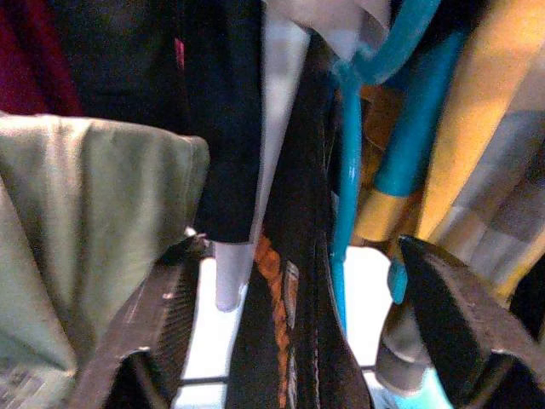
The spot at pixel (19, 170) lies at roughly 5 in from the camera.
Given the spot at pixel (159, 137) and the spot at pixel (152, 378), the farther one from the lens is the spot at pixel (159, 137).
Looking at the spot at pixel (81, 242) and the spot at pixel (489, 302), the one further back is the spot at pixel (81, 242).
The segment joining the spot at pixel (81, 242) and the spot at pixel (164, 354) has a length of 4 in.
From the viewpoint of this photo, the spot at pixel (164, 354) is 3 in away.
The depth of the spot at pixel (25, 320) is 5 in.
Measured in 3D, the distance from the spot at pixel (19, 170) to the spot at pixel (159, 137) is 3 in.
